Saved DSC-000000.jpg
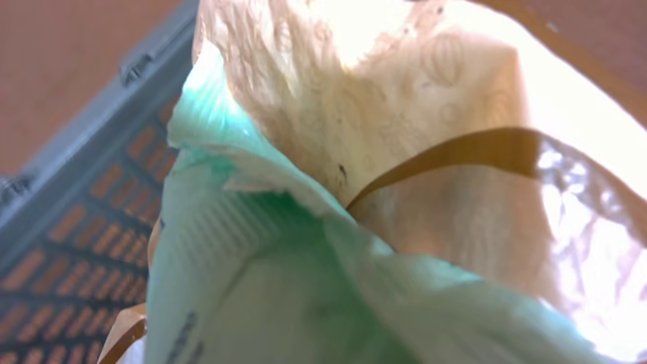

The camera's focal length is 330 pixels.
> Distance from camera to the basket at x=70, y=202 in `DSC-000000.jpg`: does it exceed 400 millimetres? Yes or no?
No.
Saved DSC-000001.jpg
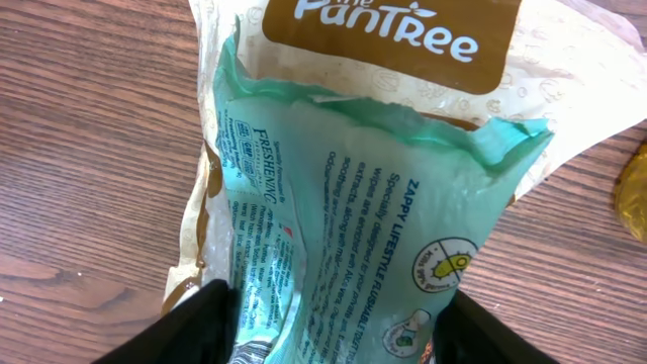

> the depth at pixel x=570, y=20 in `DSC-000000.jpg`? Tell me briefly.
It's about 357 millimetres away.
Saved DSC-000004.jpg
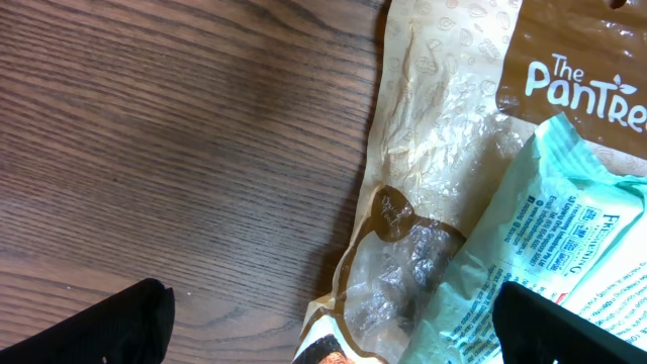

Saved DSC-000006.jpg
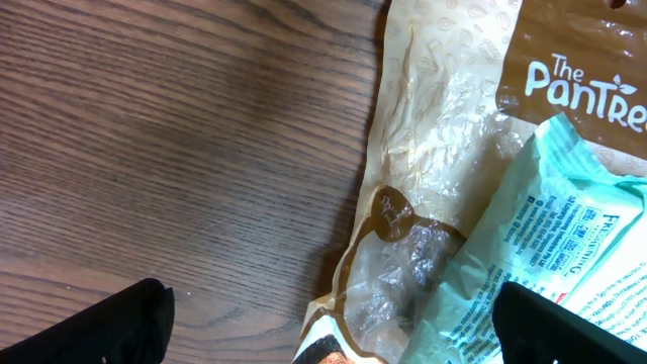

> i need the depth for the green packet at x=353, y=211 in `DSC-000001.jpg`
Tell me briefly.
I'd estimate 69 millimetres.
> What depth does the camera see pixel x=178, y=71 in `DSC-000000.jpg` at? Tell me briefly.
245 millimetres or so.
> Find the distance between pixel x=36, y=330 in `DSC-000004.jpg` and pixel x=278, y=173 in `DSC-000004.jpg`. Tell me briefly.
It's about 182 millimetres.
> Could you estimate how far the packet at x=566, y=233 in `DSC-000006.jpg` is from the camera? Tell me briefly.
Somewhere near 90 millimetres.
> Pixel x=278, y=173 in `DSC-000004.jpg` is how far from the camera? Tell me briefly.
I'd estimate 154 millimetres.
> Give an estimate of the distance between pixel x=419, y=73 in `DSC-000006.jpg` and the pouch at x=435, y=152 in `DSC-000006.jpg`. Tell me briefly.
~29 millimetres
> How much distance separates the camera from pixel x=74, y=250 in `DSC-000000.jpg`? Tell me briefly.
It's 238 millimetres away.
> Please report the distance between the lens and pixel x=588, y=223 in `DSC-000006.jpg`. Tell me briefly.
Roughly 87 millimetres from the viewpoint.
